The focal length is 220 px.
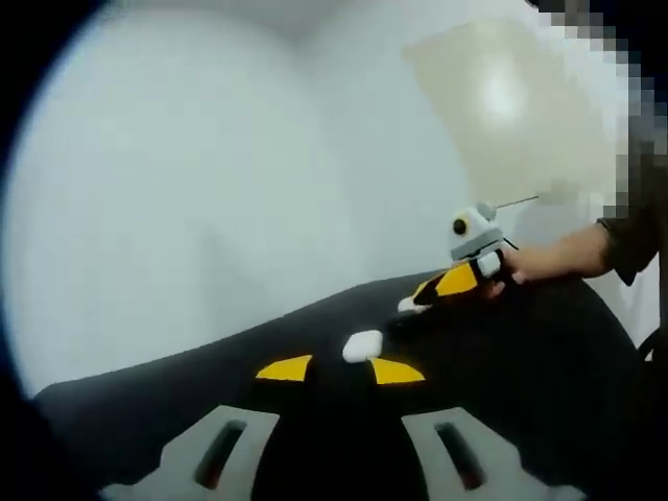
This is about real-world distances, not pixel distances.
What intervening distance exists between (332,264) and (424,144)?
545 mm

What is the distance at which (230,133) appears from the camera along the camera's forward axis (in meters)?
0.571

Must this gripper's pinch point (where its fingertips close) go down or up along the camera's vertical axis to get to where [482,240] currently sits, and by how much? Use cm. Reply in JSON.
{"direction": "up", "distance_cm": 7.1}

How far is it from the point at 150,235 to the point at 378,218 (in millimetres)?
748

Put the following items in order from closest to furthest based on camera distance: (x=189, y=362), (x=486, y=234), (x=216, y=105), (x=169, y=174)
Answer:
(x=486, y=234)
(x=189, y=362)
(x=169, y=174)
(x=216, y=105)

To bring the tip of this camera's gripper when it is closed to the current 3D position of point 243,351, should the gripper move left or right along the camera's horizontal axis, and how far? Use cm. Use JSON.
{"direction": "left", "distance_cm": 17.2}

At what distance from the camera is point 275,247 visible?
0.653 meters

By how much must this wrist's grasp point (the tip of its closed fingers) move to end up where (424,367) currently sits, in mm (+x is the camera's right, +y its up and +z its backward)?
(79, -52, -49)

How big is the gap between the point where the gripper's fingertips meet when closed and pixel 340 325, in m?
0.278

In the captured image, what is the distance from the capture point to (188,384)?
0.216 meters

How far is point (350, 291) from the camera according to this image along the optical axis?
29.44 inches

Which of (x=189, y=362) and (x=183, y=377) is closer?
(x=183, y=377)

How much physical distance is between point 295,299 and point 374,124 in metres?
0.705

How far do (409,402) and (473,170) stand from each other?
2.339 feet

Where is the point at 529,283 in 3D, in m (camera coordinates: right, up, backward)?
(0.291, -0.042, -0.245)

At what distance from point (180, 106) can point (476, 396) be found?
0.889 meters

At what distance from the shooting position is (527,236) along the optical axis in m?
0.488

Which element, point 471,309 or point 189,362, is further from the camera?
point 189,362

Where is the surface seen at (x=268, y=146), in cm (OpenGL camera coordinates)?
(-25.1, 38.3, -67.9)

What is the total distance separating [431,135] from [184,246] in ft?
2.677

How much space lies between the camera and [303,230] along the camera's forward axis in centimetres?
73.9

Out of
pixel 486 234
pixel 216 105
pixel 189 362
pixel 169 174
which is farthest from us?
pixel 216 105

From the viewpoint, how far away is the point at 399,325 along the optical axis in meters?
0.269

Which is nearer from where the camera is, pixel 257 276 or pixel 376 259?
pixel 257 276

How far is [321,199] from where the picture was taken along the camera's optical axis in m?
0.823

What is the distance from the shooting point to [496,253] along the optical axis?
20.5cm

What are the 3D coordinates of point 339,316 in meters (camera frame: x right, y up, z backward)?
(-0.001, -0.128, -0.456)
